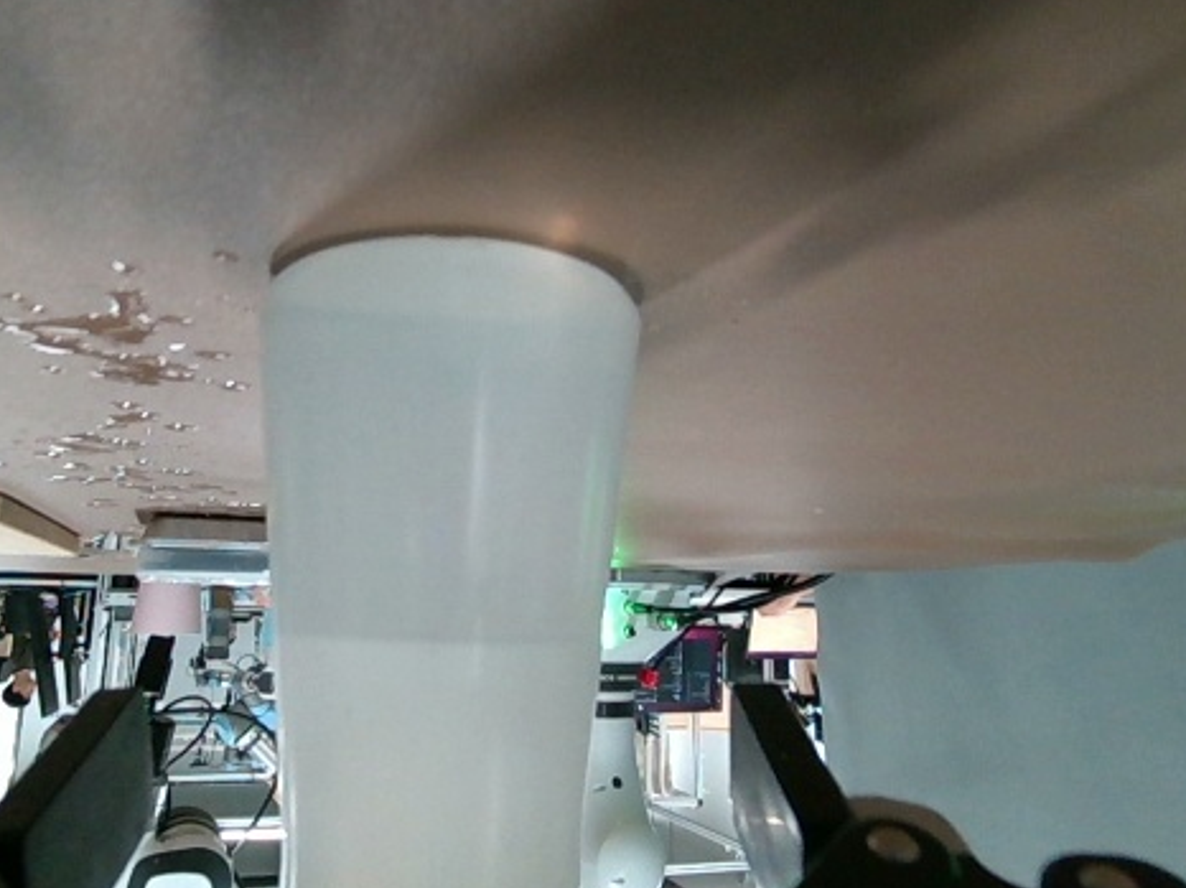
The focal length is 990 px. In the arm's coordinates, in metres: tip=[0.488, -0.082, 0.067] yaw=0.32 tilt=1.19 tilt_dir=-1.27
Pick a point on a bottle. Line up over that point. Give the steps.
Bottle: at (451, 563)
Going straight down, the gripper lands at: (461, 281)
Gap right in the image ≈ 0.002 m
Gap up in the image ≈ 0.018 m (as if seen from straight overhead; perspective puts the point's pixel below the landing spot)
Image right, in the arm's axes = (cos(yaw), sin(yaw)) = (cos(0.32), sin(0.32)) = (0.949, 0.315)
Image up, in the arm's axes = (-sin(yaw), cos(yaw)) = (-0.315, 0.949)
Move = gap right × image right + gap up × image up = 0.002 × (0.949, 0.315) + 0.018 × (-0.315, 0.949) = (-0.004, 0.018) m
Goal = tip + move = (0.488, -0.082) + (-0.004, 0.018) = (0.484, -0.064) m
Distance to move = √((-0.004)² + 0.018²) = 0.018 m
Lined up already (within 0.02 m)? 0.018 < 0.02, so yes
